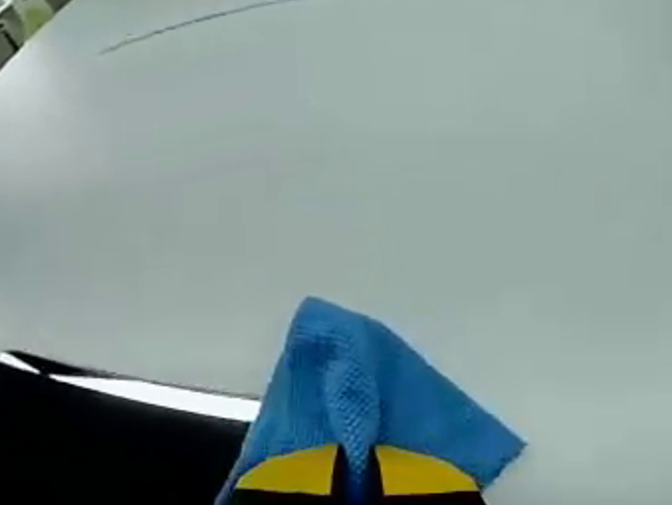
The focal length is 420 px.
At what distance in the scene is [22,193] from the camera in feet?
0.907

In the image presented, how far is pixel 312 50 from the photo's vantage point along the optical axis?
0.275m

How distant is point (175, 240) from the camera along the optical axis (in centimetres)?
20.1

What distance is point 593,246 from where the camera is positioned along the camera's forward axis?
151 mm

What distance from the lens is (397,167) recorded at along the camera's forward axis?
0.195 metres

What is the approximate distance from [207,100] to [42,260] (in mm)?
156

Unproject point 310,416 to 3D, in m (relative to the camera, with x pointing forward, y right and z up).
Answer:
(0.111, -0.007, -0.046)

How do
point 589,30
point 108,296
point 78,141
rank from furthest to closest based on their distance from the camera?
point 78,141
point 589,30
point 108,296

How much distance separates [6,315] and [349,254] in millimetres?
222

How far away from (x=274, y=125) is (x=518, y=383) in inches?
7.31

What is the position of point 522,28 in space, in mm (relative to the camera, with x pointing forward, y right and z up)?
(248, 134, 162)

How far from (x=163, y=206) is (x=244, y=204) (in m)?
0.052

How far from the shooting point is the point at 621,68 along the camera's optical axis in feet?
0.686

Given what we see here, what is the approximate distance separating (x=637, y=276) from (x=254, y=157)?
19.7cm

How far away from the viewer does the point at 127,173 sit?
244 mm

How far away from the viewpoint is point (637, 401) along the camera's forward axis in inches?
4.52

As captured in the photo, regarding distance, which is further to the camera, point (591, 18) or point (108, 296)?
point (591, 18)

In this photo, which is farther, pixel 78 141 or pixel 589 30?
pixel 78 141

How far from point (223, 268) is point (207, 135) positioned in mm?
103

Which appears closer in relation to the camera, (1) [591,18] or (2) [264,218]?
(2) [264,218]

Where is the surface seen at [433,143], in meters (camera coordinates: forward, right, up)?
(0.200, 0.048, 0.054)

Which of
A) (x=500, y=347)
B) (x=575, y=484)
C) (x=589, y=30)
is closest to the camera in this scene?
(x=575, y=484)

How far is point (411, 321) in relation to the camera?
152 mm
